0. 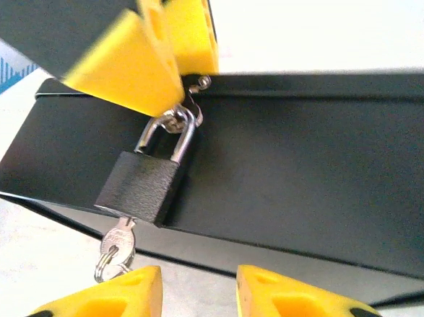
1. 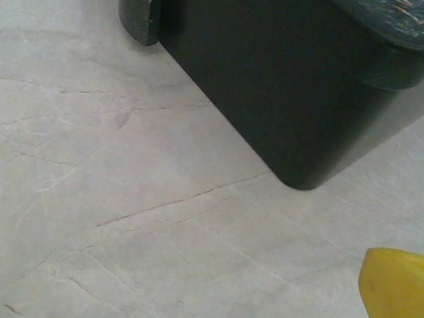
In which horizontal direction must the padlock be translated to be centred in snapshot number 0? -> right
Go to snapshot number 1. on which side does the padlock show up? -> left
